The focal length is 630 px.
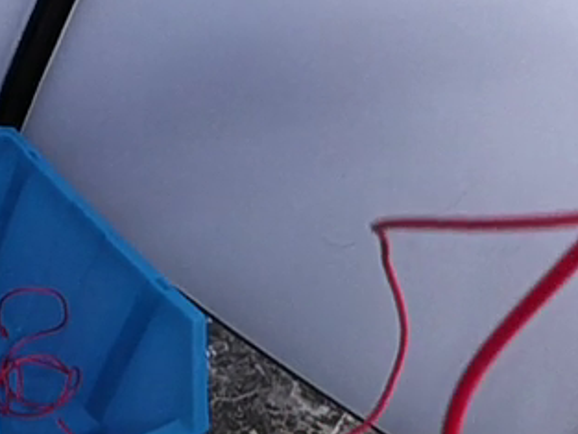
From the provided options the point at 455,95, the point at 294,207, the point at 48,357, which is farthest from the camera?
the point at 294,207

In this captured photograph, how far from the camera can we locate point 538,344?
0.543m

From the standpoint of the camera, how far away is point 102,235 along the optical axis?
0.363 meters

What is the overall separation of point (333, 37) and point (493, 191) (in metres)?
0.199

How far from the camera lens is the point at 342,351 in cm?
60.9

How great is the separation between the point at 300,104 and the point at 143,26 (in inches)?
7.48

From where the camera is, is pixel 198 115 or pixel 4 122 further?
pixel 4 122

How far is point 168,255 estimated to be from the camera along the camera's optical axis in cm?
65.6

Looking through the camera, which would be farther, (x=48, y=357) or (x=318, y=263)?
(x=318, y=263)

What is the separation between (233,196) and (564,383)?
0.364 metres

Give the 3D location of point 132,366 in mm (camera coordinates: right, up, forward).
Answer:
(-91, -88, 356)

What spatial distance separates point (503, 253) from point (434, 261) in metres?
0.062

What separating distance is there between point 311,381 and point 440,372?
5.14 inches

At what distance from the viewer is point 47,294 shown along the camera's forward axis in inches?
15.39

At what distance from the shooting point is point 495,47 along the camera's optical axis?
0.510 meters

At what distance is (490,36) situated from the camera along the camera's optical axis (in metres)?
0.510

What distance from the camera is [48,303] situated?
1.280 ft

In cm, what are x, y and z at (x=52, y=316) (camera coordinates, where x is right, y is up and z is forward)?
(-15.3, -6.6, 38.9)

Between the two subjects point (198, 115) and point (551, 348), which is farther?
point (198, 115)

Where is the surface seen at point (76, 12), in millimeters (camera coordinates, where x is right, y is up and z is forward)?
(-235, 222, 646)

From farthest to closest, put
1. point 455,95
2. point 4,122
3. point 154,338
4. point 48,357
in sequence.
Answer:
point 4,122
point 455,95
point 48,357
point 154,338

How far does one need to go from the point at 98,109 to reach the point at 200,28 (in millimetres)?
149

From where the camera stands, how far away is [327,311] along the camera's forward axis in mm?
607
